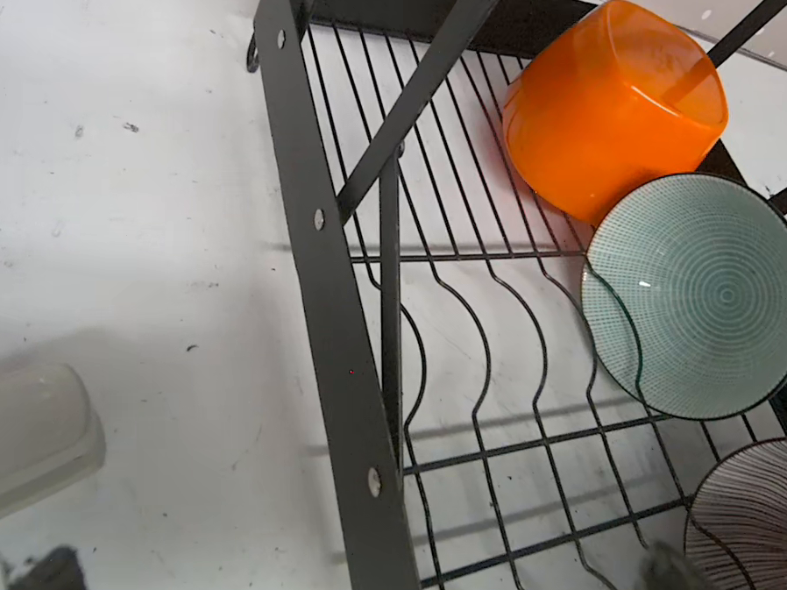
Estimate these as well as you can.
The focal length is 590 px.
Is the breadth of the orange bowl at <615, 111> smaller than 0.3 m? yep
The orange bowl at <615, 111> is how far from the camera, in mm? 311 mm
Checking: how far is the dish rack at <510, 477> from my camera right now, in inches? 10.9 in
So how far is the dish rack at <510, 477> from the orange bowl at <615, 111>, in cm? 18.2 cm
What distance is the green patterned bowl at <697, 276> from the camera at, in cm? 30.7 cm
